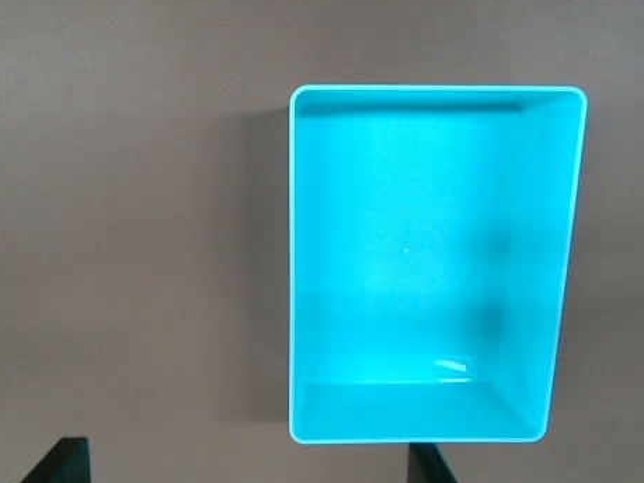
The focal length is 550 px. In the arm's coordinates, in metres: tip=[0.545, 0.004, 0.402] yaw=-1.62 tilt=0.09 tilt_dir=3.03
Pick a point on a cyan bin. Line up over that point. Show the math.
Cyan bin: at (435, 410)
Going straight down, the gripper lands at: (276, 240)
Error right in the picture ≈ 0.144 m
Error up in the picture ≈ -0.153 m
Picture right, in the arm's axes = (cos(yaw), sin(yaw)) = (cos(-1.62), sin(-1.62)) = (-0.049, -0.999)
Picture up, in the arm's axes = (-sin(yaw), cos(yaw)) = (0.999, -0.049)
Move = error right · picture right + error up · picture up = 0.144 · (-0.049, -0.999) + (-0.153) · (0.999, -0.049) = (-0.160, -0.136) m
Target = tip + move = (0.545, 0.004) + (-0.160, -0.136) = (0.385, -0.132) m
Distance to move = √((-0.160)² + (-0.136)²) = 0.210 m
Lined up already (within 0.02 m)? 0.210 ≥ 0.02, so no
